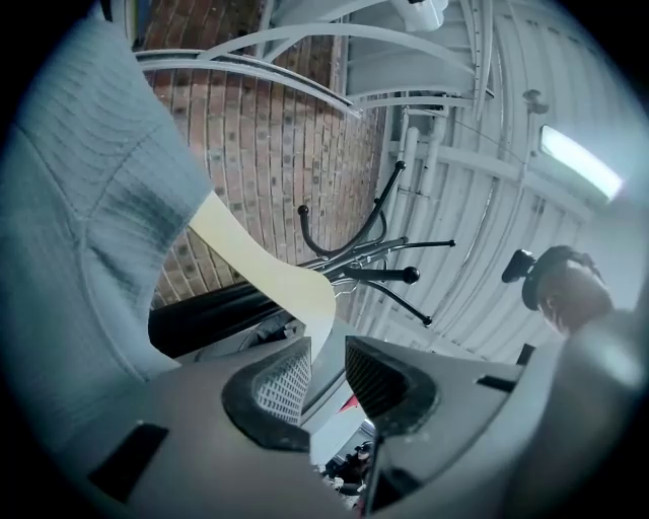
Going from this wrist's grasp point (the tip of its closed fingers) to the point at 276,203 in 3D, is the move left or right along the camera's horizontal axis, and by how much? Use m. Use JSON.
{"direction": "left", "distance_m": 0.229}

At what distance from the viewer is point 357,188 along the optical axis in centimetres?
103.2

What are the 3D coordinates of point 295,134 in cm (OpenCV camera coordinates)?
(-13.3, -56.1, 55.3)

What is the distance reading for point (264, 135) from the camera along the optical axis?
46.7 cm

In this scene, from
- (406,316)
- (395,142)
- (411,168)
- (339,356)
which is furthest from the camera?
(406,316)

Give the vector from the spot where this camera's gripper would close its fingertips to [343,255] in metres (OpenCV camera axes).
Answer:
(0.022, -0.063, 0.149)

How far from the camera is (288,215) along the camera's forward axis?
0.716 metres

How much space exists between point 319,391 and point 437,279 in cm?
167.5

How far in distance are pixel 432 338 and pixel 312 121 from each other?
232.4cm

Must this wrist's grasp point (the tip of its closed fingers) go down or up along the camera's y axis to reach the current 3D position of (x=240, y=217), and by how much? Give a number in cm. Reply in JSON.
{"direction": "up", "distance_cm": 22.9}

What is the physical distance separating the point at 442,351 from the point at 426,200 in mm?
1734

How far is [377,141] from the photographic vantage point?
3.210 feet

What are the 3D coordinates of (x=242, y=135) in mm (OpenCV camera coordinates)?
(-296, -451, 414)

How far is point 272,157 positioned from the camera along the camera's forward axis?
1.763 ft

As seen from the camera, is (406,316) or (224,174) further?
(406,316)

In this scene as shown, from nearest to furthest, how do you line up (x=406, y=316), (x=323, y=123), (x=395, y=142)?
1. (x=323, y=123)
2. (x=395, y=142)
3. (x=406, y=316)

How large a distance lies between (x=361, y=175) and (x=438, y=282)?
4.460ft

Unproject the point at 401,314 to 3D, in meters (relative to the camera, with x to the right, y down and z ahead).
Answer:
(0.986, 0.701, 1.826)

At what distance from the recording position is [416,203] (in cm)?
104.2

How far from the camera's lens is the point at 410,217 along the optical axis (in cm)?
116.6

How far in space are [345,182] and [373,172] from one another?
0.388 m

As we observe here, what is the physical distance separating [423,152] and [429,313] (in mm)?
1731

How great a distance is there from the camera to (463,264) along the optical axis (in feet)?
3.933

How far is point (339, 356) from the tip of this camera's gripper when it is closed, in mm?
360

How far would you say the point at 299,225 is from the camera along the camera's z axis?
0.790m

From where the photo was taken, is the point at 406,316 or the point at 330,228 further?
the point at 406,316

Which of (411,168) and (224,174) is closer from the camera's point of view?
(224,174)
